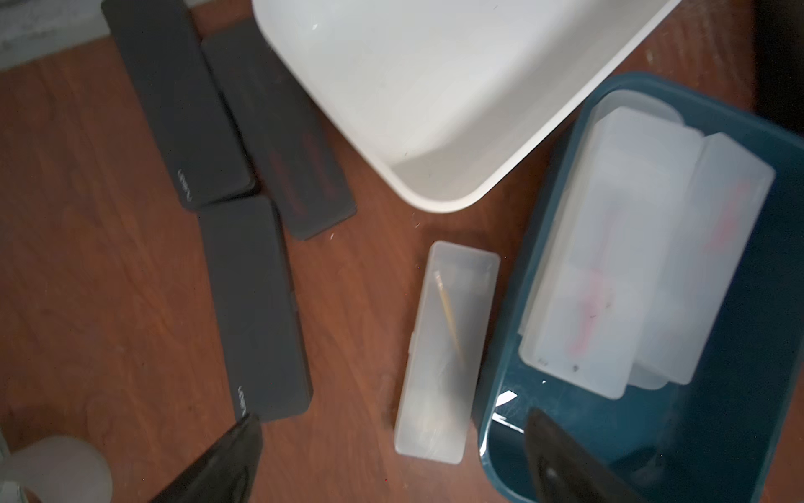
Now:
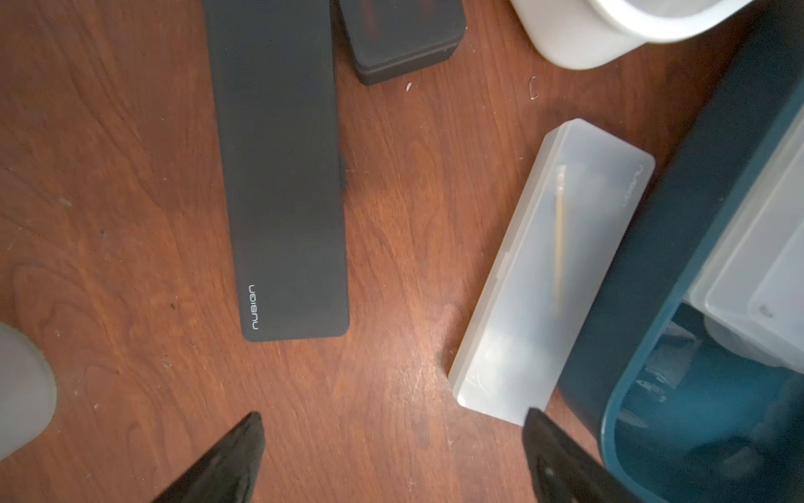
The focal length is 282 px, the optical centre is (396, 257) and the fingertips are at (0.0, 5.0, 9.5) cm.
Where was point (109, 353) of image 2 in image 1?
[148, 450]
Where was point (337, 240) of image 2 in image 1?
[295, 348]
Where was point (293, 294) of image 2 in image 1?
[268, 389]
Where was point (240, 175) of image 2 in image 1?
[227, 317]
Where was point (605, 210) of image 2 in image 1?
[475, 292]
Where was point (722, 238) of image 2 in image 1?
[527, 311]
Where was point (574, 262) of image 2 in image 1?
[463, 329]
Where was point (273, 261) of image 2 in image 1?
[252, 369]
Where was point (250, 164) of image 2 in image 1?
[232, 310]
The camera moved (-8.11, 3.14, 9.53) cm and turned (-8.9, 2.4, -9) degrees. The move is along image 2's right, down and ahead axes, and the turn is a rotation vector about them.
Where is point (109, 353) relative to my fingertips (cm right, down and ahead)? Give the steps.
In image 1: (148, 450)
Lens distortion: small
Corrected for the turn = (148, 450) rotated by (8.9, -2.4, 9) degrees = (124, 359)
Shift in x = 124 − 109 = 15 px
Pixels from centre = 124 − 396 = -272 px
Depth = (focal length × move right − pixels from centre × move ahead) / shift = (282 × (-8.11) − (-272) × 9.53) / 15 = (-2287.02 − (-2592.16)) / 15 = 305.14 / 15 = 20.3 cm
Right of the camera ≈ -20.7 cm
Down from the camera ≈ 6.5 cm
From the fingertips = (right, down, depth) − fingertips = (-20.7, 6.5, 20.3) − (0.0, 5.0, 9.5) = (-20.7, 1.5, 10.8) cm
Would the fingertips close on that exact spot? no
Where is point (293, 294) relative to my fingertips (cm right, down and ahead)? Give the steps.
In image 1: (268, 389)
Lens distortion: small
Corrected for the turn = (268, 389) rotated by (8.9, -2.4, 9) degrees = (245, 320)
Shift in x = 245 − 293 = -48 px
Pixels from centre = 245 − 396 = -151 px
Depth = (focal length × move right − pixels from centre × move ahead) / shift = (282 × (-8.11) − (-151) × 9.53) / (-48) = (-2287.02 − (-1439.03)) / (-48) = -847.99 / (-48) = 17.7 cm
Right of the camera = (x − centre x) × depth / focal length = (293 − 396) × 17.7 / 282 = -6.5 cm
Down from the camera = (y − centre y) × depth / focal length = (294 − 257) × 17.7 / 282 = 2.3 cm
From the fingertips = (right, down, depth) − fingertips = (-6.5, 2.3, 17.7) − (0.0, 5.0, 9.5) = (-6.5, -2.7, 8.2) cm
Would the fingertips close on that exact spot? no
